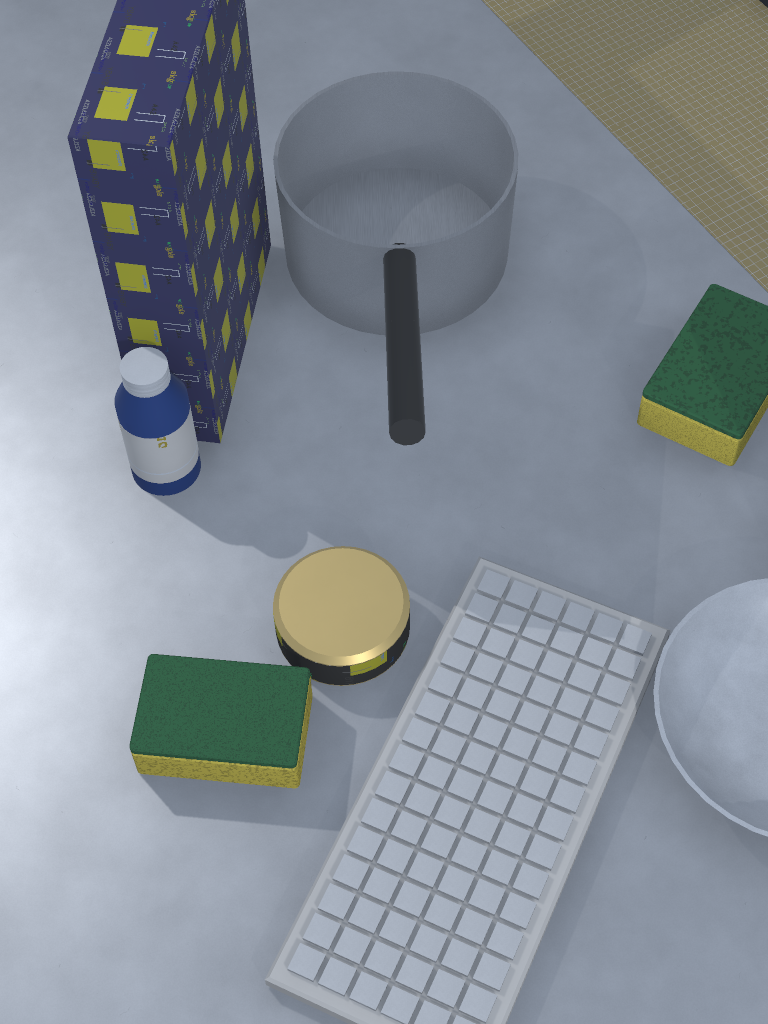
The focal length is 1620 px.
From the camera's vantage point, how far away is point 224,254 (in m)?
1.04

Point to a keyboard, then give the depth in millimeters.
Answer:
(472, 809), 944 millimeters

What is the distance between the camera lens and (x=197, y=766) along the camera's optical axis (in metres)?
0.95

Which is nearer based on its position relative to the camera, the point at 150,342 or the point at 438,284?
the point at 150,342

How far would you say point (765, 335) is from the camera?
110.2 cm

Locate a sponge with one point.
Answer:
[222, 721]

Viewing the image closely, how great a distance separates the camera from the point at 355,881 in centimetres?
91.8

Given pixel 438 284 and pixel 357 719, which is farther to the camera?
pixel 438 284

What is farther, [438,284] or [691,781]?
[438,284]

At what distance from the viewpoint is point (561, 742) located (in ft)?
3.16

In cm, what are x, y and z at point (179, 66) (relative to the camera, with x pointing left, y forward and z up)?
(11.5, 90.6, 25.0)

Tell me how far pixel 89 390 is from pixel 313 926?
16.72 inches

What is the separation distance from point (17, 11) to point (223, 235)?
1.461ft

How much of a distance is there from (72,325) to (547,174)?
37.9 centimetres

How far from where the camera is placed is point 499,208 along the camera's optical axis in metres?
1.10

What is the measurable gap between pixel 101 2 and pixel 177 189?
530 mm

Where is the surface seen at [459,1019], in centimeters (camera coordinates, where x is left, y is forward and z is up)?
(-4.1, 87.5, -27.5)

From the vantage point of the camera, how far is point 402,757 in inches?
37.76

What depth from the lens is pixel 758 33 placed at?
2.34 metres
